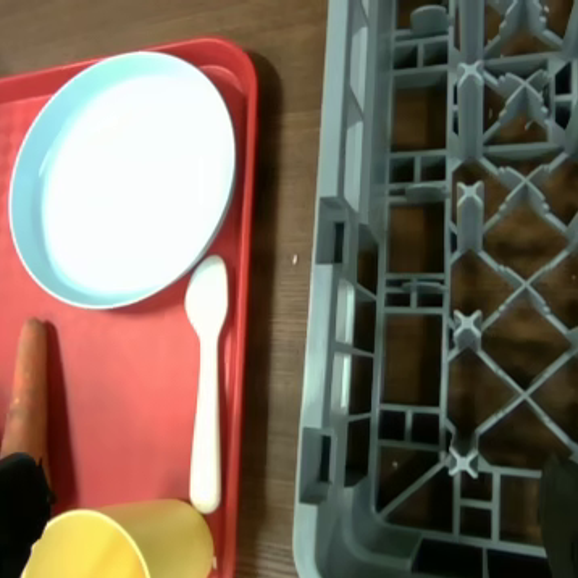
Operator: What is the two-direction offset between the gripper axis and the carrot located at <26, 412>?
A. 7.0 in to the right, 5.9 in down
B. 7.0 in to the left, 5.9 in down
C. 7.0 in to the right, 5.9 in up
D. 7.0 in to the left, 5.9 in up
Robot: B
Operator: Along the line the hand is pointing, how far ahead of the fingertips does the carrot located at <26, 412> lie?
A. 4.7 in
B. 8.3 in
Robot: B
